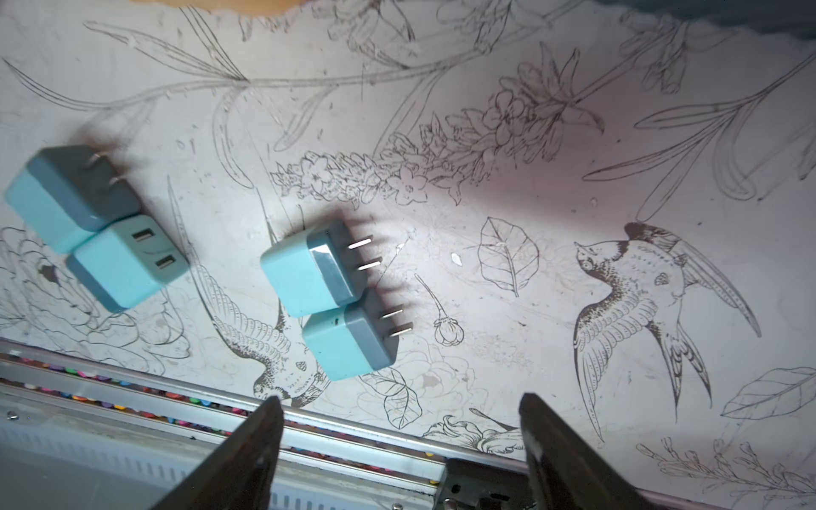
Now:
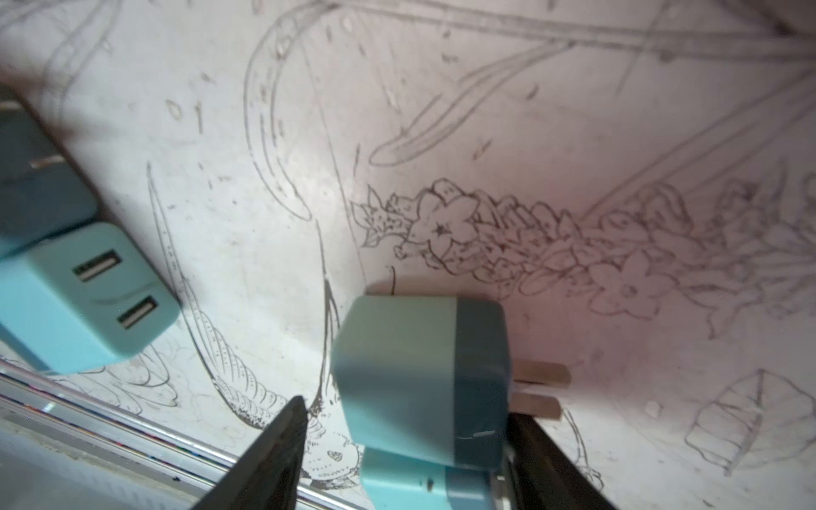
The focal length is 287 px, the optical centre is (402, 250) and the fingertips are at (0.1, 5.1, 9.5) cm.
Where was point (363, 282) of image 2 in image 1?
[287, 218]
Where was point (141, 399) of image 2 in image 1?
[164, 358]
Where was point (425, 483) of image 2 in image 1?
[334, 321]
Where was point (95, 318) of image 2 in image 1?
[145, 261]
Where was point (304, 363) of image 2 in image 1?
[267, 287]
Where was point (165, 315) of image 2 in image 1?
[180, 266]
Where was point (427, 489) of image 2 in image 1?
[336, 324]
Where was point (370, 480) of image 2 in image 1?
[307, 334]
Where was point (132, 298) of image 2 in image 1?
[161, 254]
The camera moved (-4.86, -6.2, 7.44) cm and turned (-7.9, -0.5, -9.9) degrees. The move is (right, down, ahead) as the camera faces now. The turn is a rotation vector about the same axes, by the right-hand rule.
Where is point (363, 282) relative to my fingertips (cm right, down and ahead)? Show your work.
Same point in image 1: (287, 218)
Lens distortion: small
With the camera's turn undone = (287, 218) rotated by (7.9, 0.5, 9.9) degrees = (297, 158)
Disparity in y = 158 − 282 = -124 px
Pixels from centre = 158 − 250 = -92 px
Depth = (focal length × move down − pixels from centre × move ahead) / disparity = (287 × (-6.2) − (-92) × 7.44) / (-124) = (-1779.4 − (-684.48)) / (-124) = -1094.92 / (-124) = 8.8 cm
Right of the camera = (x − centre x) × depth / focal length = (363 − 402) × 8.8 / 287 = -1.2 cm
Down from the camera = (y − centre y) × depth / focal length = (282 − 250) × 8.8 / 287 = 1.0 cm
From the fingertips = (right, down, depth) − fingertips = (-1.2, 1.0, 8.8) − (0.1, 5.1, 9.5) = (-1.3, -4.1, -0.7) cm
Would the fingertips close on that exact spot? no
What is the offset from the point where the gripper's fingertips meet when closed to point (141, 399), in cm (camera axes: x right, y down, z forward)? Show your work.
Same point in image 1: (164, 358)
Lens distortion: small
With the camera's turn undone = (164, 358) rotated by (7.9, 0.5, 9.9) degrees = (164, 274)
Disparity in y = 274 − 399 = -125 px
Pixels from centre = 274 − 250 = 24 px
Depth = (focal length × move down − pixels from centre × move ahead) / disparity = (287 × (-6.2) − 24 × 7.44) / (-125) = (-1779.4 − 178.56) / (-125) = -1957.96 / (-125) = 15.7 cm
Right of the camera ≈ -14.3 cm
Down from the camera ≈ 7.6 cm
From the fingertips = (right, down, depth) − fingertips = (-14.3, 7.6, 15.7) − (0.1, 5.1, 9.5) = (-14.4, 2.5, 6.2) cm
Would the fingertips close on that exact spot? no
